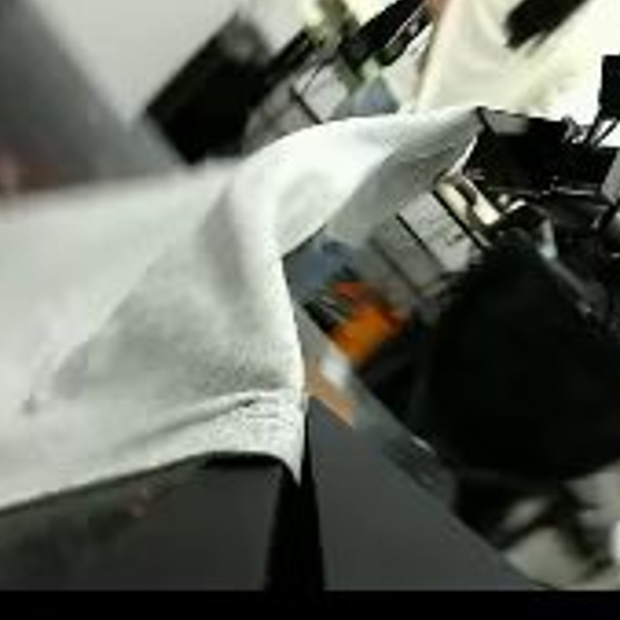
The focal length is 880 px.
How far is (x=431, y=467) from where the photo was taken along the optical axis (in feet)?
4.323

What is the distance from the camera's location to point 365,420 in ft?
3.993

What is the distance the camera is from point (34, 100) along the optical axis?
0.965 metres

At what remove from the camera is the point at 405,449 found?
1.272 metres

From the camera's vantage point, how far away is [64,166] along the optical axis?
0.927 meters

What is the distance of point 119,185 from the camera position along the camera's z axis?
100.6 centimetres

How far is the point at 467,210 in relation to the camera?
2914 millimetres

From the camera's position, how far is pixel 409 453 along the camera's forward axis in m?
1.273

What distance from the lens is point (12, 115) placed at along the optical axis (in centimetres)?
91.4

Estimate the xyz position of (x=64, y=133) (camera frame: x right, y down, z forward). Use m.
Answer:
(-0.273, -0.196, 0.974)

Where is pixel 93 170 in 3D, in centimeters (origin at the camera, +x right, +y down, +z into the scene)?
(-24.1, -15.5, 97.4)
